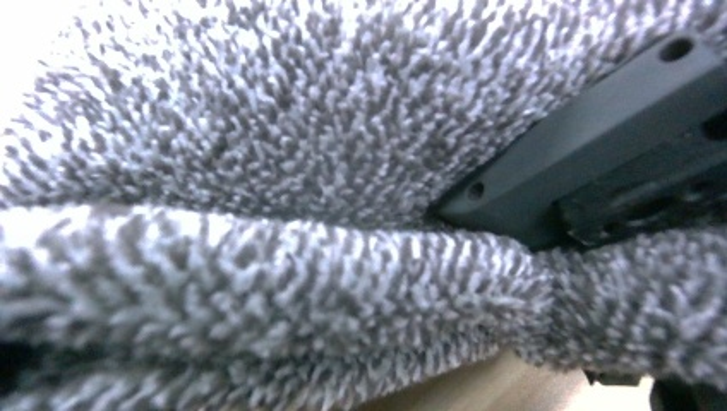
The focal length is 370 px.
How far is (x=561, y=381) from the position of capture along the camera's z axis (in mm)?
95

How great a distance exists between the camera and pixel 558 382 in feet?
0.31

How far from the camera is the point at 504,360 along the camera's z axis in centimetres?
9.7

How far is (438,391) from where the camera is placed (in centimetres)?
9.3

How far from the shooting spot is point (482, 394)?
0.305 ft

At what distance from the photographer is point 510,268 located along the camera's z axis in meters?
0.05
